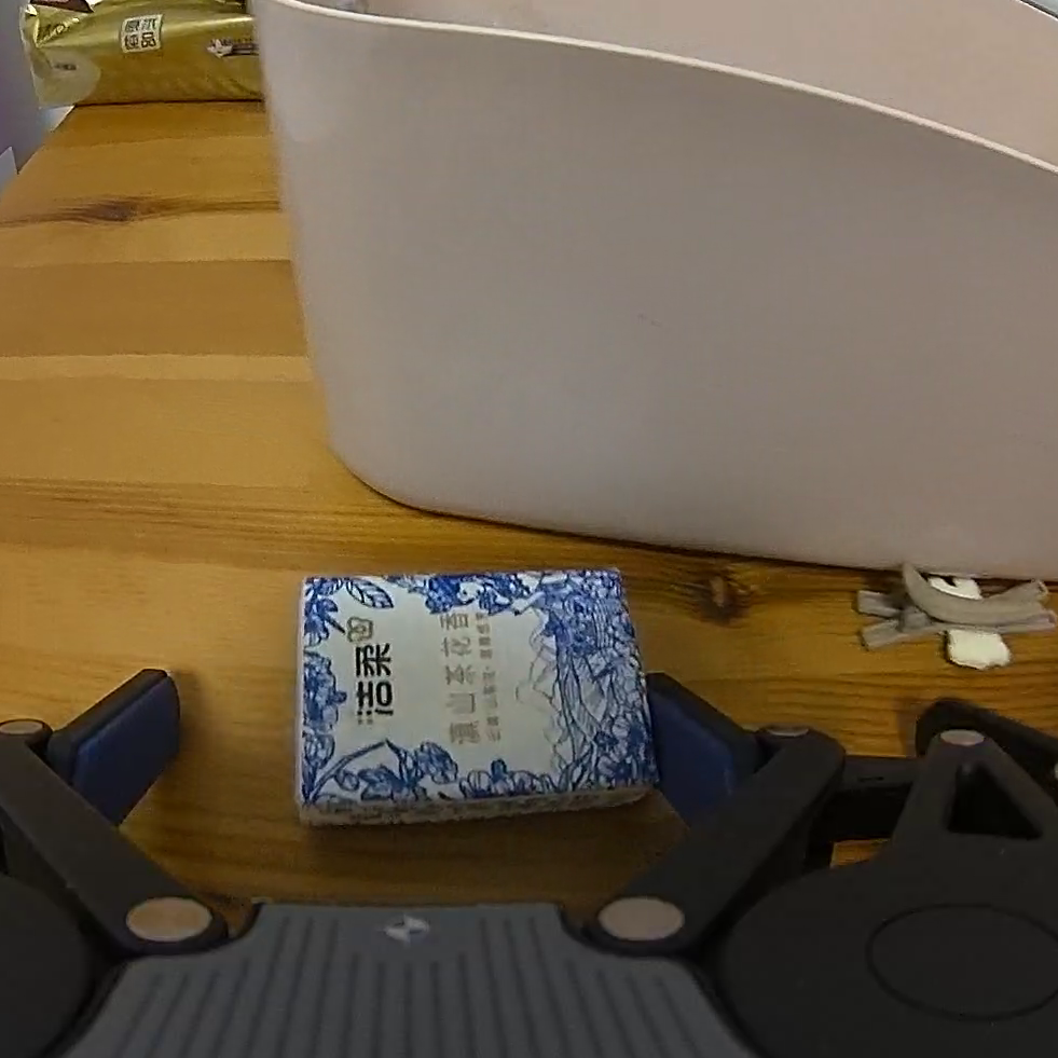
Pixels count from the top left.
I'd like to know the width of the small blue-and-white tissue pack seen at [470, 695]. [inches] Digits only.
2.4
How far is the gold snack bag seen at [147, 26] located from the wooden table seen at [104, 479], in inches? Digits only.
9.6
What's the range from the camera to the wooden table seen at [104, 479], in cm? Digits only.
19.6
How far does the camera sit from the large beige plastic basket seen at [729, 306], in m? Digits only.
0.115
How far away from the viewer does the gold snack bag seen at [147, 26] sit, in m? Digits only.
0.312
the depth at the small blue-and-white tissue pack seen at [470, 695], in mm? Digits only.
134
